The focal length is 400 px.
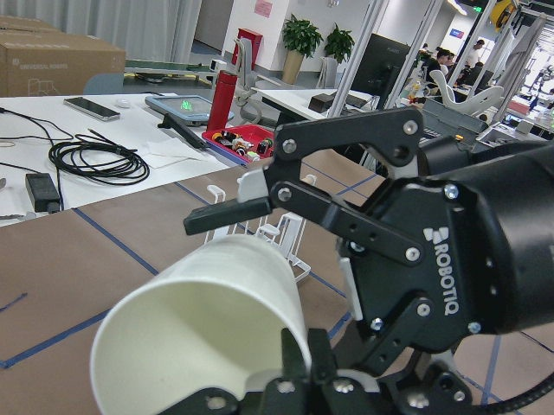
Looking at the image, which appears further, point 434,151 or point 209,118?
point 209,118

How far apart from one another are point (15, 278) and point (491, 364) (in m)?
0.765

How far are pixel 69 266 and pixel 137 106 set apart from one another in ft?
3.201

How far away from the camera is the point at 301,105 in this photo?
222.5 cm

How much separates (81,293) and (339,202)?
50.4 cm

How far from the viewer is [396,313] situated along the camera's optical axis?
174 millimetres

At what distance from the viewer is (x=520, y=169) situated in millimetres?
161

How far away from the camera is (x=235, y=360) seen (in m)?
0.201

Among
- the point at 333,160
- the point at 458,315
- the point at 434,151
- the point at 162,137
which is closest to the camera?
the point at 458,315

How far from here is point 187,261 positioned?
0.167 meters

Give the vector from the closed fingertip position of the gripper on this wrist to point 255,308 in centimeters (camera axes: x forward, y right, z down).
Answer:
(4.8, -2.5, -0.6)

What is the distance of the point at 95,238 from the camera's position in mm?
660

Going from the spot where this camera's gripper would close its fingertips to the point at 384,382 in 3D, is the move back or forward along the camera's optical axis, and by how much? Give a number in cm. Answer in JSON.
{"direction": "forward", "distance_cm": 2.6}

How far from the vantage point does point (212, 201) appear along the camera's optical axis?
2.891 feet

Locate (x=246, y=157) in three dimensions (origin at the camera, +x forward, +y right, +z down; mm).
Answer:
(1280, -105, -164)

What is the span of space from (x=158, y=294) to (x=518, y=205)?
15.6 cm

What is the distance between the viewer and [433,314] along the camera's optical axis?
0.567 feet

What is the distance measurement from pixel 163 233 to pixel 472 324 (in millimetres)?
628

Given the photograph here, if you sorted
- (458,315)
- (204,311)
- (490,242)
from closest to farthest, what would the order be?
1. (490,242)
2. (458,315)
3. (204,311)

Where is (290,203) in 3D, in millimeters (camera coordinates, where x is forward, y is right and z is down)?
(164, 5, -2)

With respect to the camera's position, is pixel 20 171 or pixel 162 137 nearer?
pixel 20 171

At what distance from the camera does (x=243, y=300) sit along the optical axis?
0.208 m

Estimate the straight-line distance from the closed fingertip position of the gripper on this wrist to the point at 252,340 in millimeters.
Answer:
53

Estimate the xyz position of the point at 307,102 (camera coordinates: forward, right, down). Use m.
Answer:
(2.328, 0.165, -0.620)

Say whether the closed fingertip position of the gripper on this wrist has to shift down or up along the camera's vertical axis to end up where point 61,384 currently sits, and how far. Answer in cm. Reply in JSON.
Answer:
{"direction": "down", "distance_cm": 13.5}
